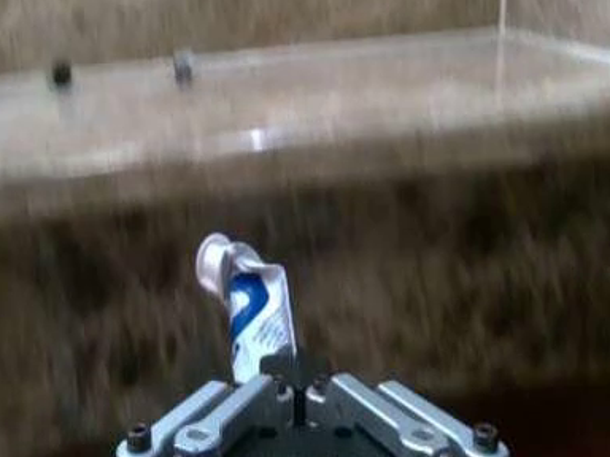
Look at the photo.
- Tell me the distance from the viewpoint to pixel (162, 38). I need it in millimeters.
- About 705 millimeters
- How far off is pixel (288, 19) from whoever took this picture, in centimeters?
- About 72.0 centimeters
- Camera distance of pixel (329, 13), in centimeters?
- About 72.6 centimeters
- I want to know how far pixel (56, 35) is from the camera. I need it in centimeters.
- About 68.5 centimeters
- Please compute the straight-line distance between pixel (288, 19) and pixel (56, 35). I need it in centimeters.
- About 32.3 centimeters
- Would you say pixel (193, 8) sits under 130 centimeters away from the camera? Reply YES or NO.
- YES
